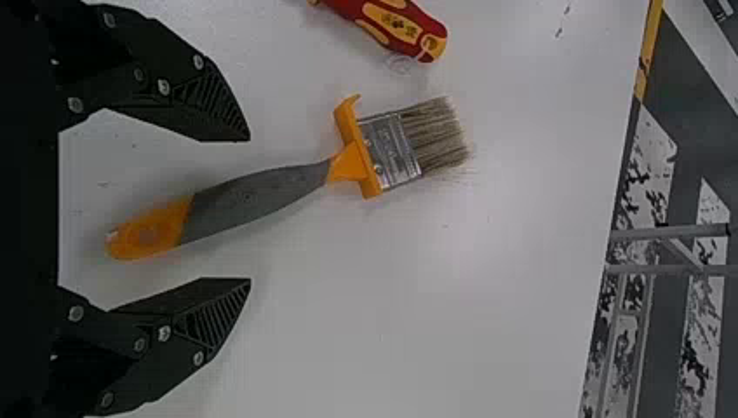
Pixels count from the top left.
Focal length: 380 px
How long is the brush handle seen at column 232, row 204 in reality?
0.112 m.
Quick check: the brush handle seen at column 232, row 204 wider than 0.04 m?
Nope.
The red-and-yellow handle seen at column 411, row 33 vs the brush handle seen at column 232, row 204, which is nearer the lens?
The brush handle.
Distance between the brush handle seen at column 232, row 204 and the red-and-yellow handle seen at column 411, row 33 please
0.161 m.
